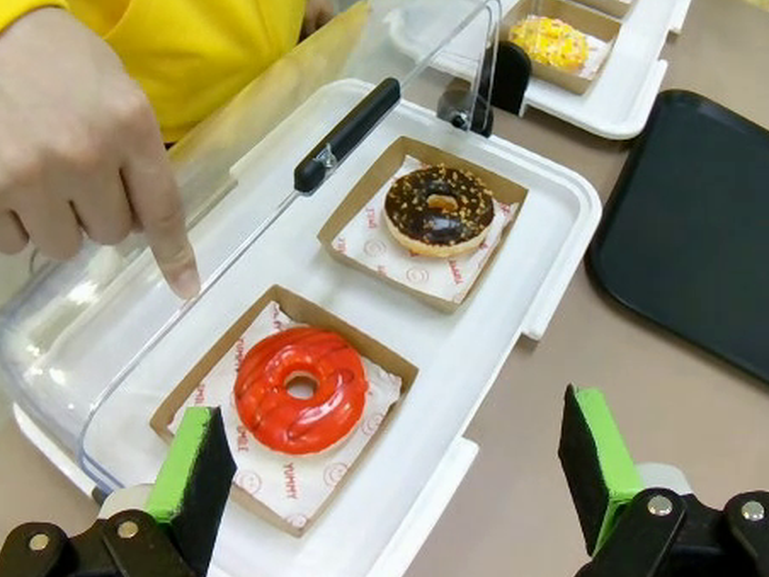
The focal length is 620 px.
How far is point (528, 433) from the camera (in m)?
0.420
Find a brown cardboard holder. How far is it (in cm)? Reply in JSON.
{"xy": [303, 310], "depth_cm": 45.3}
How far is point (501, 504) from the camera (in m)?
0.387
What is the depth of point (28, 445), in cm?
41.3
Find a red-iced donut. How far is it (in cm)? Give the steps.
Location: (291, 424)
Edge pixels: (235, 390), (366, 390)
Apparent span = 366 - 235 = 131 px
Physical span ≈ 8.8 cm
Depth = focal length · physical span / apparent span = 620 · 8.8 / 131 = 41.6 cm
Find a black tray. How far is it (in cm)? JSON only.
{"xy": [715, 242], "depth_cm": 52.9}
